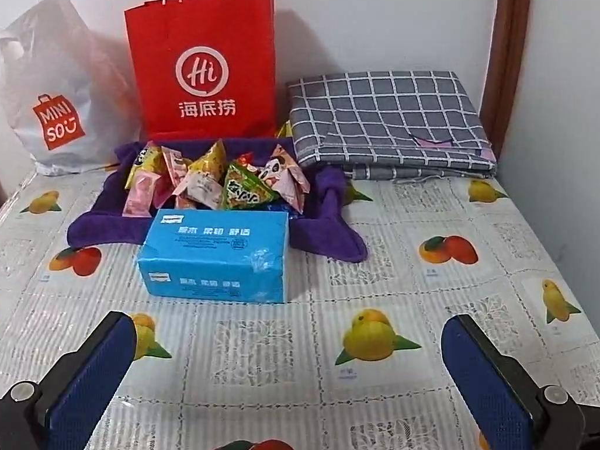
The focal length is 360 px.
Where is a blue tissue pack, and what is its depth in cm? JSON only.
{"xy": [228, 256], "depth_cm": 34.1}
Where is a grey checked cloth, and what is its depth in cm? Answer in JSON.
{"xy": [377, 124], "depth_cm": 56.9}
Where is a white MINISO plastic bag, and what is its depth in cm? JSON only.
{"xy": [69, 105], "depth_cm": 48.8}
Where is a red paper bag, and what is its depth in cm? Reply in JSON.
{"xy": [202, 52], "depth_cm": 49.0}
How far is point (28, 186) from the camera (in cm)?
54.7
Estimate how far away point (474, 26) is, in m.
0.586
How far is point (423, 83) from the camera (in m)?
0.613
